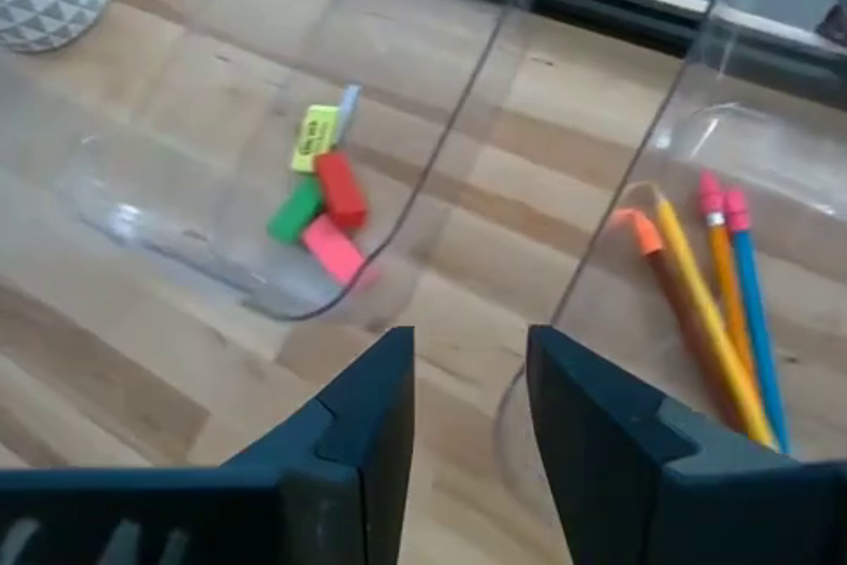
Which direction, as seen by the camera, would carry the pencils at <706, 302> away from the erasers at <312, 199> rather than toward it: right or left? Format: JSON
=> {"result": "right"}
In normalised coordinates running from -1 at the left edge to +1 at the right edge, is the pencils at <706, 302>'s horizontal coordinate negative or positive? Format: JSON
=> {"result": "positive"}
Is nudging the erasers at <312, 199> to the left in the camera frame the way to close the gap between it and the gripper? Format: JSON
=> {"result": "no"}
